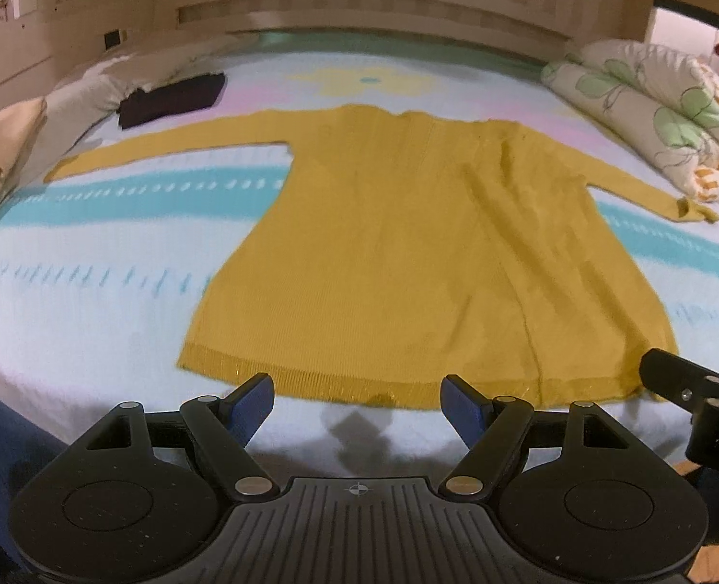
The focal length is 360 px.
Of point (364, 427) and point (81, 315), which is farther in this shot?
point (81, 315)

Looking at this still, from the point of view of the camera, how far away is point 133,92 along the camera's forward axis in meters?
0.570

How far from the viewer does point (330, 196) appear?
12.37 inches

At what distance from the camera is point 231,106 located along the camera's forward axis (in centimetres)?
52.4

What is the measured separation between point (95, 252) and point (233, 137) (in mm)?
240

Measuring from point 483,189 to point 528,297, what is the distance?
0.479ft

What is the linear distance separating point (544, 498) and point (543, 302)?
20.9 centimetres

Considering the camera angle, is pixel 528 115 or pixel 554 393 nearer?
pixel 554 393

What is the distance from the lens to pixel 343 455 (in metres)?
0.160

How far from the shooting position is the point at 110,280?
0.751 ft

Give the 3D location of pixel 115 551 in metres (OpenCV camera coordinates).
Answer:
(-0.039, 0.041, 0.035)

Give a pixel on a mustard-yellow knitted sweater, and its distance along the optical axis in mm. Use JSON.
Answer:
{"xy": [391, 247], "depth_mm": 267}

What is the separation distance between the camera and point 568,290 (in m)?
0.243

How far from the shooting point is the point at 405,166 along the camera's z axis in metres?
0.364

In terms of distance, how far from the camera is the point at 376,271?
0.814 ft

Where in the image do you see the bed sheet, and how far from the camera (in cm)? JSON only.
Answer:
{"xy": [98, 276], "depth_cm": 23.2}

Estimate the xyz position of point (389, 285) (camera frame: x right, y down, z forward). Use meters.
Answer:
(0.020, -0.005, 0.239)

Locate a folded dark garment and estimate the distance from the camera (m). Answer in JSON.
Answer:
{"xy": [173, 99], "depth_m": 0.532}

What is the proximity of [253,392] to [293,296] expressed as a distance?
0.116 meters

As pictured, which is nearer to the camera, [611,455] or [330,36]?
[611,455]
